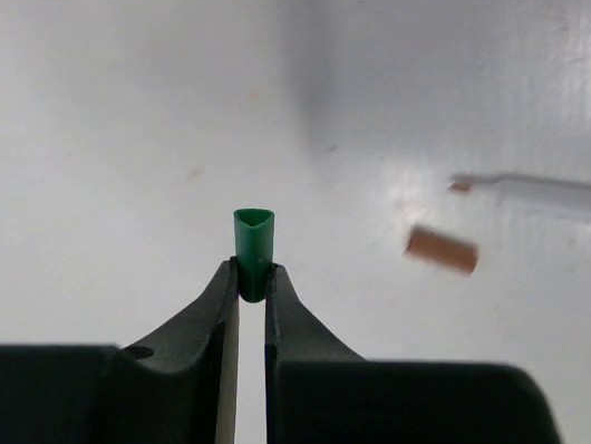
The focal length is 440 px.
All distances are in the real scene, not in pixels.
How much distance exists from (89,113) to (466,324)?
0.729 feet

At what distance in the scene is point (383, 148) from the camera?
19.2 cm

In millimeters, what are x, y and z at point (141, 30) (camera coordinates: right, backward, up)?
(-71, -195, 87)

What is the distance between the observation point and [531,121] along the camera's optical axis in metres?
0.171

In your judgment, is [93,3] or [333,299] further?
[333,299]

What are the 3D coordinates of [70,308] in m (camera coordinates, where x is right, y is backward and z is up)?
(-0.163, -0.308, -0.063)

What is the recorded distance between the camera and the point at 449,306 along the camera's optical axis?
0.723 feet

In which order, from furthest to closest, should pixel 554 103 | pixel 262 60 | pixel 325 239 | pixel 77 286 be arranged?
pixel 77 286, pixel 325 239, pixel 262 60, pixel 554 103

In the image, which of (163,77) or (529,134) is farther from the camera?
(163,77)

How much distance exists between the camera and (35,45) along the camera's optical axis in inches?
8.39

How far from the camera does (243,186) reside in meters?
0.220

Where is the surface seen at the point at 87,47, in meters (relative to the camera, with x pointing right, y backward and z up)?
(-0.101, -0.206, 0.085)

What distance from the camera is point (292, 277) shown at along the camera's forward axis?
0.781 ft

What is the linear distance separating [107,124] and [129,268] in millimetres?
93

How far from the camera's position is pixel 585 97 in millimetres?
163

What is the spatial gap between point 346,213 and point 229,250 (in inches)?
2.81

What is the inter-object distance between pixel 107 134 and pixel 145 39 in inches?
2.26

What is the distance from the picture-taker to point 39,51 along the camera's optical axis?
0.214m

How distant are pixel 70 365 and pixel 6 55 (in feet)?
0.827

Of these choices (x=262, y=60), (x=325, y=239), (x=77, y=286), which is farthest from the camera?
(x=77, y=286)

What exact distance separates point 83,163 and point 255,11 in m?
0.132

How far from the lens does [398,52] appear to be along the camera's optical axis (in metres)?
0.172

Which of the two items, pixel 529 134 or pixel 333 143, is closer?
pixel 529 134
